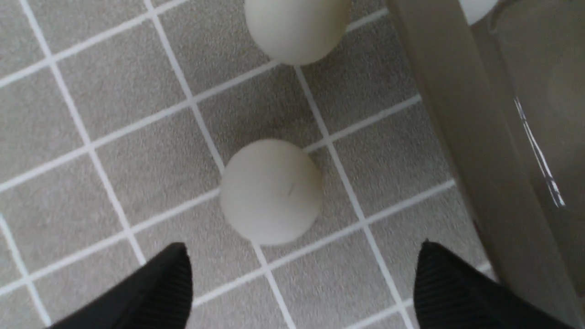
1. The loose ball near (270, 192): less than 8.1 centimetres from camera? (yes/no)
no
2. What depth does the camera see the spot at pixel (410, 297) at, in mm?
about 185 millimetres
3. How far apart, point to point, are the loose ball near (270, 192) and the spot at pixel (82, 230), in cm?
about 9.3 centimetres
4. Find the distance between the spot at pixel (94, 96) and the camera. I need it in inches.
about 7.1 inches
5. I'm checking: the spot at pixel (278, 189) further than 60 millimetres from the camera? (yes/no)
yes
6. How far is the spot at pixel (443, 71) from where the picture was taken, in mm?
about 98 millimetres
